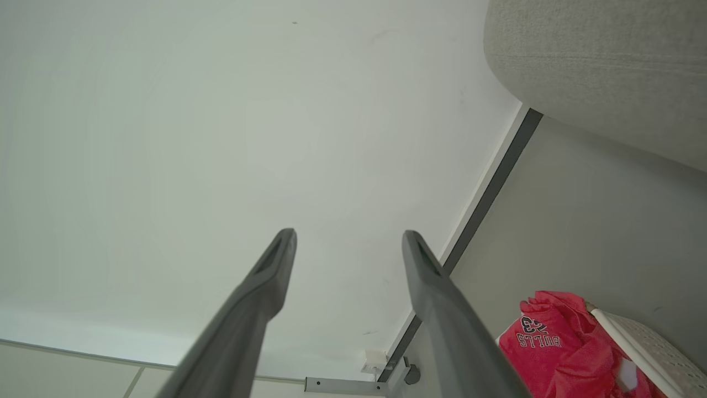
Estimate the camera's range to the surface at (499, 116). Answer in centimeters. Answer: It's 62.3 centimeters away.
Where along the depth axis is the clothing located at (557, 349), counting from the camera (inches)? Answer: It's 15.4 inches away.
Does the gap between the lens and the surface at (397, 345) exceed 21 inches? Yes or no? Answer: Yes
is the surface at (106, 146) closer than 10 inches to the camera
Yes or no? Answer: No
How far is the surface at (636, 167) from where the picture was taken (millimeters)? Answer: 422 millimeters or so.
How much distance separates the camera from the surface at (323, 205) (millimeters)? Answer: About 719 millimeters from the camera.
